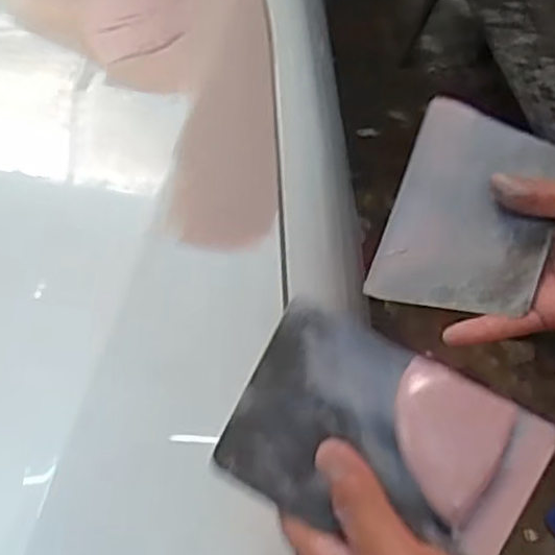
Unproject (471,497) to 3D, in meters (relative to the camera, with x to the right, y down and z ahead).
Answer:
(0.088, 0.099, 0.341)

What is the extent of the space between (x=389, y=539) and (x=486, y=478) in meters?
0.067

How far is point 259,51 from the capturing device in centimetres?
74.7

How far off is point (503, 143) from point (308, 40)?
0.756m

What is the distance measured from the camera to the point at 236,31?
29.30 inches

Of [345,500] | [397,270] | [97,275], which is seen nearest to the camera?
[345,500]

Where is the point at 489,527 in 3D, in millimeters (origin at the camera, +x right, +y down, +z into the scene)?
(95, 112, 337)

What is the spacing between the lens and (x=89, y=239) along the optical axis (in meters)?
0.795

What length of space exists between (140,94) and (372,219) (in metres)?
1.767

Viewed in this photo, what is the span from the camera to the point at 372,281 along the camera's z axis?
1.561 feet

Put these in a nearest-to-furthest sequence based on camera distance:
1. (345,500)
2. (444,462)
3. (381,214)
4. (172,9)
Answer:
(345,500), (444,462), (172,9), (381,214)

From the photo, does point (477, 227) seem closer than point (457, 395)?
No

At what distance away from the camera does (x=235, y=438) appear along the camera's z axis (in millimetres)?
353

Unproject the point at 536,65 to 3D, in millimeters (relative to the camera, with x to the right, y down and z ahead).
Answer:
(791, -648, 2277)

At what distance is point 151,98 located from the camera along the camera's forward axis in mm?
648

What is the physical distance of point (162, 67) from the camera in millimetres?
680

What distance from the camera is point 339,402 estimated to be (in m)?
0.361

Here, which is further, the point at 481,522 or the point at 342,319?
the point at 342,319

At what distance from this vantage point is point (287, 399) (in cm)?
35.9

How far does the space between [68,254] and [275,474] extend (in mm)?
513

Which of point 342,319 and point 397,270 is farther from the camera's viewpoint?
point 397,270

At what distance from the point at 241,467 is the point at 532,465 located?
13.5cm

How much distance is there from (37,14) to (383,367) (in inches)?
19.05
